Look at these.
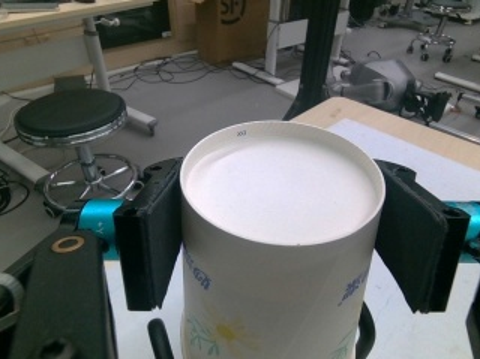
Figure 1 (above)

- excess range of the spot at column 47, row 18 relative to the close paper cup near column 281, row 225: 968mm.
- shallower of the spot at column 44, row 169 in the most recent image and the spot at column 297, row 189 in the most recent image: The spot at column 297, row 189 in the most recent image.
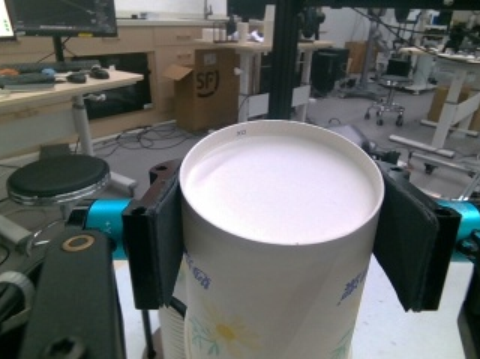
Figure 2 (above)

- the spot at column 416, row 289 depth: 74mm.
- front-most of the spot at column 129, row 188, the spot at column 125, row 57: The spot at column 129, row 188.
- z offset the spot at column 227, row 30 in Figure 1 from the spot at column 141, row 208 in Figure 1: 2281mm.
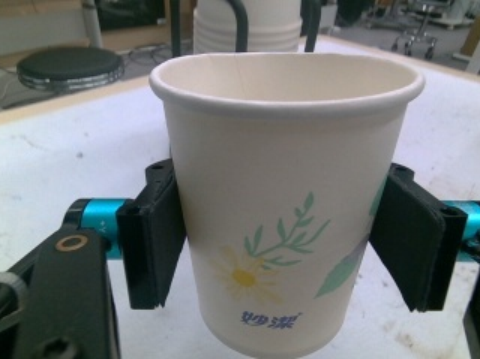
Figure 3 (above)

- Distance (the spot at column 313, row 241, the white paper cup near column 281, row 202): 13mm.
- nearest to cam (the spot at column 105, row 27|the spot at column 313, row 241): The spot at column 313, row 241.
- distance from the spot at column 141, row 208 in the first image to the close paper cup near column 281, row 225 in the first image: 33mm.
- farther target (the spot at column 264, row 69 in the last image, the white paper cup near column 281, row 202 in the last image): The spot at column 264, row 69 in the last image.
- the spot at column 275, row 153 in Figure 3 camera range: 61mm.
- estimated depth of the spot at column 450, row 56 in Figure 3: 2940mm.
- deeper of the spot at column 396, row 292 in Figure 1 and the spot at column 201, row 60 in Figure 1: The spot at column 201, row 60 in Figure 1.
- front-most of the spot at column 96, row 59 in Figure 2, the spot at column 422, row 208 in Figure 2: The spot at column 422, row 208 in Figure 2.
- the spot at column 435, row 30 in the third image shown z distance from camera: 3712mm.
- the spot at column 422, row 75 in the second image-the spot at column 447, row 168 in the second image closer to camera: The spot at column 447, row 168 in the second image.
